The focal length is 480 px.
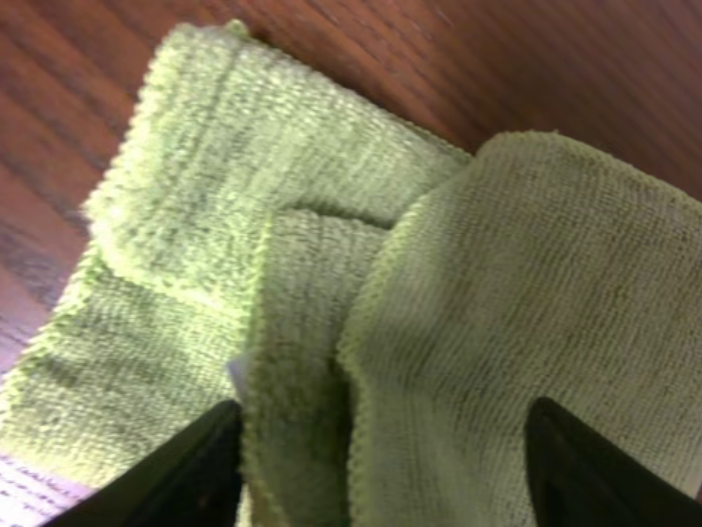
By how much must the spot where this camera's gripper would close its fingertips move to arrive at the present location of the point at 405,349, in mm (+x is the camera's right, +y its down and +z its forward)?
(8, -14, 17)

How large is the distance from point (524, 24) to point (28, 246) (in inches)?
5.94

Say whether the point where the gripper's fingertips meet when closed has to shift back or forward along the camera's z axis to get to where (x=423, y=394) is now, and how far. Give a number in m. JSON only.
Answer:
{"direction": "forward", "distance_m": 0.018}

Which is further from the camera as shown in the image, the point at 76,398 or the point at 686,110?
the point at 686,110

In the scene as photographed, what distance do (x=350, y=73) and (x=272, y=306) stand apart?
7.0 centimetres

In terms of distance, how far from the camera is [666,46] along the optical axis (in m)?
0.153

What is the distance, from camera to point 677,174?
0.155 meters

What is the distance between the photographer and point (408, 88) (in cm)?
13.6

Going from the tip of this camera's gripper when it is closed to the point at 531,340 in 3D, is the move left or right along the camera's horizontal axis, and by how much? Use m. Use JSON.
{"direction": "right", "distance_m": 0.041}

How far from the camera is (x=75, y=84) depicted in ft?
0.392

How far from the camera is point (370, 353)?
108 millimetres

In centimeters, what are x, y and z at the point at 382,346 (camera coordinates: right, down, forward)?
(0.7, 1.9, 10.9)

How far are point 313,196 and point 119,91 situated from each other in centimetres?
5.6

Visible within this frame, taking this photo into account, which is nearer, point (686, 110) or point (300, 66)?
point (300, 66)

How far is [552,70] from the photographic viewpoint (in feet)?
0.475

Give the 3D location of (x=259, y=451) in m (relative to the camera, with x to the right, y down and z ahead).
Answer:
(-0.017, 0.035, 0.089)

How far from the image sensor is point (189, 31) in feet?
0.346

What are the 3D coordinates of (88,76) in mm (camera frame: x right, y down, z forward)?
(-65, -46, 120)

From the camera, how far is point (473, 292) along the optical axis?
4.54 inches

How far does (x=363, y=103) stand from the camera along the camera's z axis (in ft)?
0.384

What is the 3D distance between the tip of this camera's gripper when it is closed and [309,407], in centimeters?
1.5

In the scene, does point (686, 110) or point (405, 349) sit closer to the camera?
point (405, 349)

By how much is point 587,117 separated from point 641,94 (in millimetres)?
23

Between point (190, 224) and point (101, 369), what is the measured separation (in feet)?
0.136

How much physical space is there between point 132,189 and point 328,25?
69 millimetres
